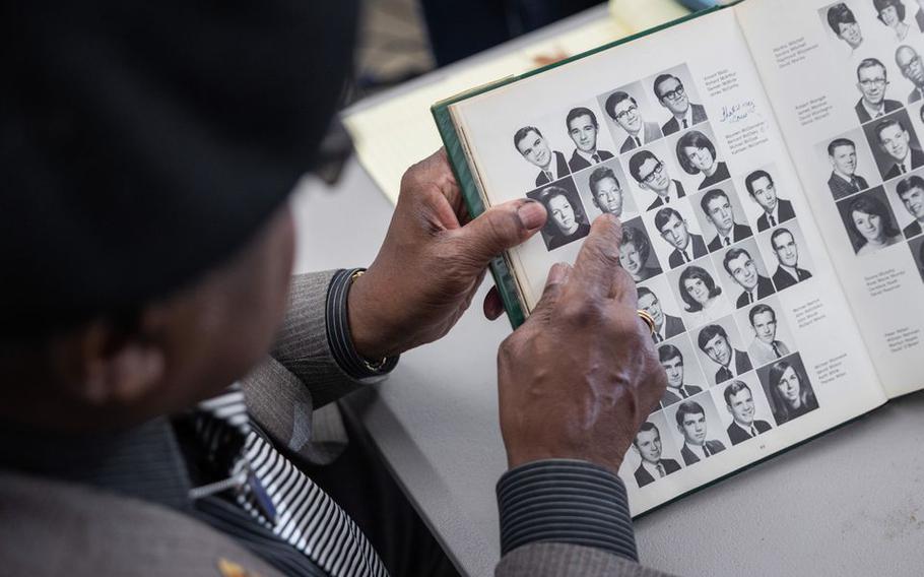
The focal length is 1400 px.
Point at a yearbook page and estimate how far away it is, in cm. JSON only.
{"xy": [686, 242], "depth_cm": 87.0}
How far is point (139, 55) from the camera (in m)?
0.594
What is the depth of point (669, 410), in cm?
86.8
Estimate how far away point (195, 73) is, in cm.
60.4
